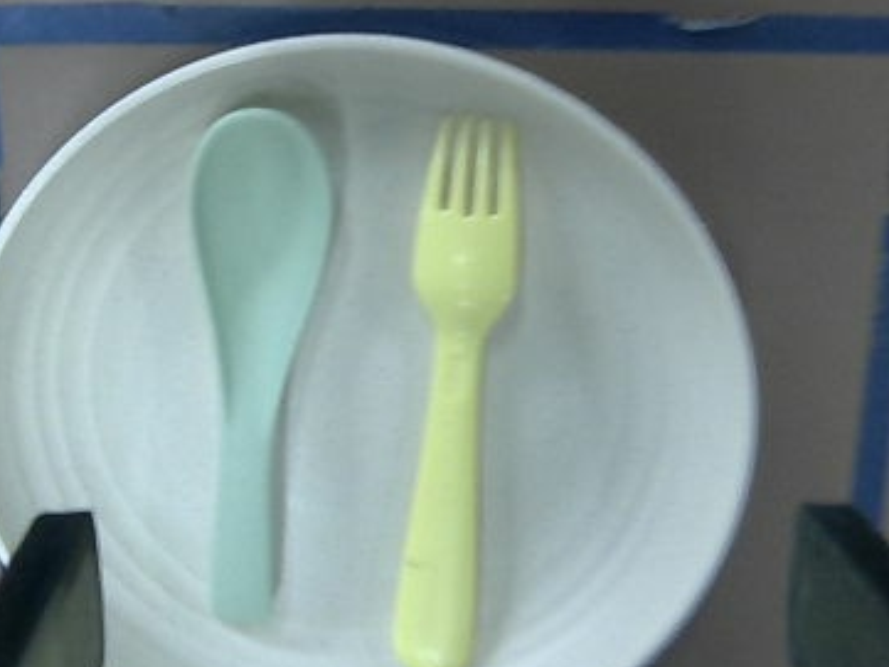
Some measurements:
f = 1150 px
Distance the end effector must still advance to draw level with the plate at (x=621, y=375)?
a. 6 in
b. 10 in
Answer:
a. 6 in
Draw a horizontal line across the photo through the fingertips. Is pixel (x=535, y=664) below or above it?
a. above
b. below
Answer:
b. below
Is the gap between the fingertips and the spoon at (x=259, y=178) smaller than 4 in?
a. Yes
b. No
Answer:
b. No
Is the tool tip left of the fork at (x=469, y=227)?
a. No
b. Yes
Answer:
b. Yes
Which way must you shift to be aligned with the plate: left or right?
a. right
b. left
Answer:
a. right
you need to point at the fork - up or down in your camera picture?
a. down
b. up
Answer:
b. up
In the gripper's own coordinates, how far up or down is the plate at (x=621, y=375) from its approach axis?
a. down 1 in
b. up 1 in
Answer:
a. down 1 in
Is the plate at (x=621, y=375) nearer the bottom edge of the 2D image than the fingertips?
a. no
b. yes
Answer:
a. no
